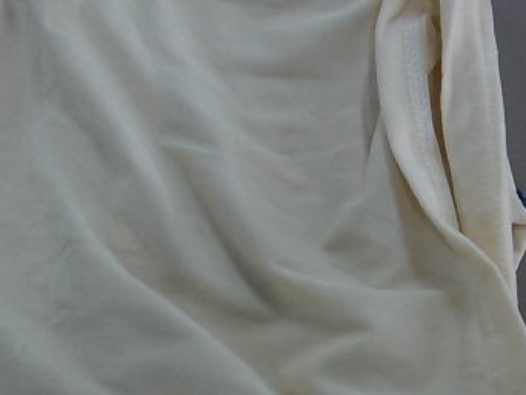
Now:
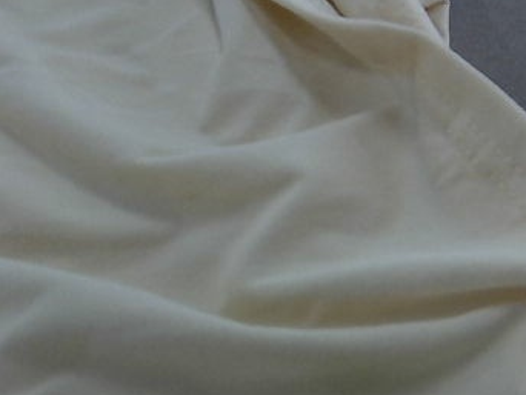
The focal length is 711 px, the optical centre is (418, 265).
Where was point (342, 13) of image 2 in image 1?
[455, 206]
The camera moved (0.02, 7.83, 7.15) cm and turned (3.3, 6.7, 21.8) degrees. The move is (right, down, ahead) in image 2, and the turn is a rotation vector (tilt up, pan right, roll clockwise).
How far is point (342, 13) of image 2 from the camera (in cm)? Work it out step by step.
Match in image 1: (455, 206)
Lens distortion: small
Without the rotation = (455, 206) rotated by (-3.3, -6.7, -21.8) degrees = (357, 252)
Disparity in y = 252 - 13 = 239 px
Pixels from centre = 252 - 265 = -13 px
Depth = (focal length * move down - pixels from centre * move ahead) / disparity = (711 * 7.83 - (-13) * 7.15) / 239 = (5567.13 - (-92.95)) / 239 = 5660.08 / 239 = 23.7 cm
